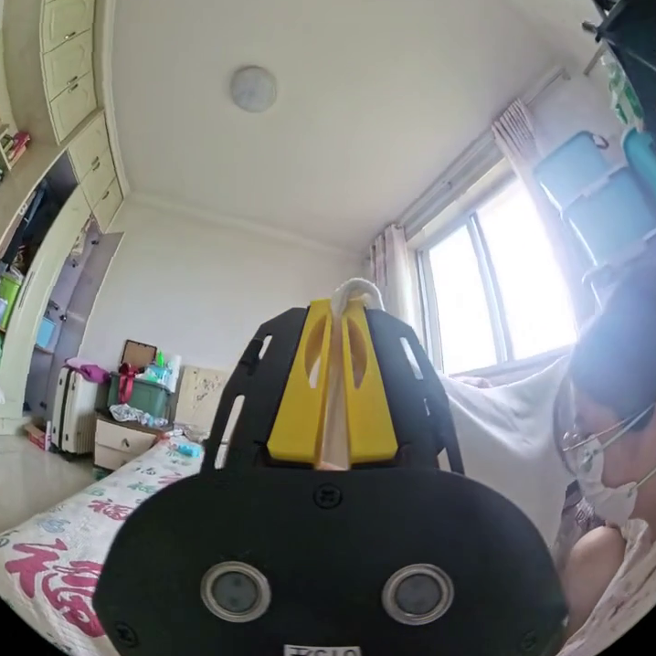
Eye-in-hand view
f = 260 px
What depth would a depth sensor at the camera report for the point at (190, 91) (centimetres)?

260

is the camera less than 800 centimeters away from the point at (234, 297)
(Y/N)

Y

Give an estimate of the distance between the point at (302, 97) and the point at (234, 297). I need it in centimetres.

384

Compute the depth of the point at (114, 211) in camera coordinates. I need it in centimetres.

408

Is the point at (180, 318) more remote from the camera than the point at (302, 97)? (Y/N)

Y

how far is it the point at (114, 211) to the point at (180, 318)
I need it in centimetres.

300

